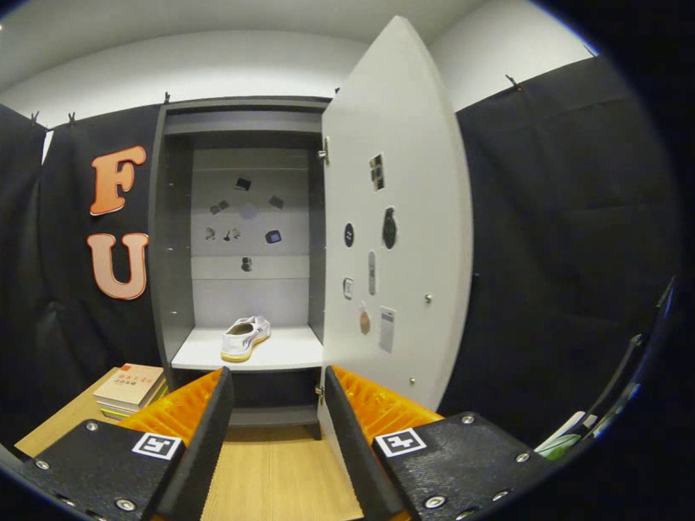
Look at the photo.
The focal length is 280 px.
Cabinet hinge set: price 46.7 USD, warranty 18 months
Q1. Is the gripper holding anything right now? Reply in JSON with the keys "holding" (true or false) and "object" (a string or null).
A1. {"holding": false, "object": null}

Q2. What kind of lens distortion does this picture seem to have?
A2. Wide-angle fisheye distortion

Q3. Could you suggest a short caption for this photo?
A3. Gripper facing an open cabinet with a shoe

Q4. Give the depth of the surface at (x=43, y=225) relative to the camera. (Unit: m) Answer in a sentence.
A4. Along the camera's viewing axis, the surface at (x=43, y=225) is 0.668m out.

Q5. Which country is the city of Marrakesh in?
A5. Marrakesh is in Morocco.

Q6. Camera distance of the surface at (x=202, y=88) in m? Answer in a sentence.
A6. Measured from the camera, the surface at (x=202, y=88) is 0.960m away.

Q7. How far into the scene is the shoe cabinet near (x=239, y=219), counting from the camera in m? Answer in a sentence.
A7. In camera coordinates, the shoe cabinet near (x=239, y=219) has a depth of 0.828m.

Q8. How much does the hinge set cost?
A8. 46.7 USD

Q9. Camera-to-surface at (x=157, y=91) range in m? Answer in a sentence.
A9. The surface at (x=157, y=91) appears at a camera distance of 0.881m.

